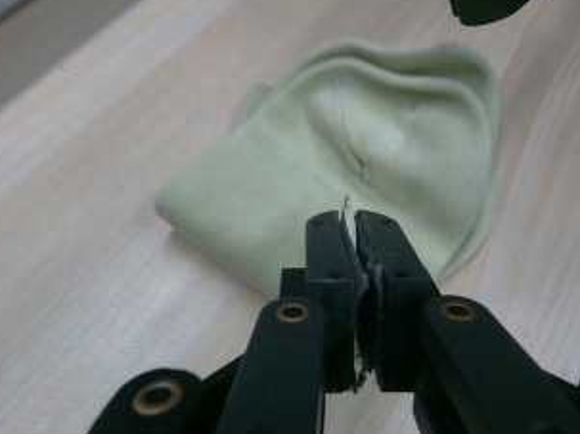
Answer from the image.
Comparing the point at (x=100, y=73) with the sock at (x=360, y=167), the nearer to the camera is the sock at (x=360, y=167).
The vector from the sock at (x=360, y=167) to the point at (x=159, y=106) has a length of 3.2 inches.
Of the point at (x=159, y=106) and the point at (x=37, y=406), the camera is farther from the point at (x=159, y=106).
